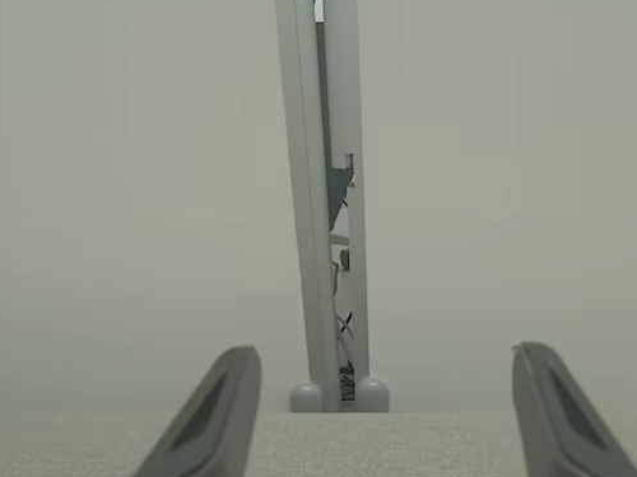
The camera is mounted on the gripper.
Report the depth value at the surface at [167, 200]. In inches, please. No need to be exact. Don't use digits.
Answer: twenty-seven inches
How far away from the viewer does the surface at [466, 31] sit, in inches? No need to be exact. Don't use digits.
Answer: twenty-four inches
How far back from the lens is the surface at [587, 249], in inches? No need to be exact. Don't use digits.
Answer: twenty-six inches
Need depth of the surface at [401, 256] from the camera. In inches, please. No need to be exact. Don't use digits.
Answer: twenty-seven inches
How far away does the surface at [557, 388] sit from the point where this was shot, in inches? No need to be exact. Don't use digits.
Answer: four inches
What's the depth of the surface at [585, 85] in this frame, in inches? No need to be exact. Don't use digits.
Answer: twenty-four inches
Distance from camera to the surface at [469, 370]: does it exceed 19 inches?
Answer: yes
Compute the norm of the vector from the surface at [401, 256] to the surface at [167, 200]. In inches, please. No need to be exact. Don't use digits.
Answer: ten inches
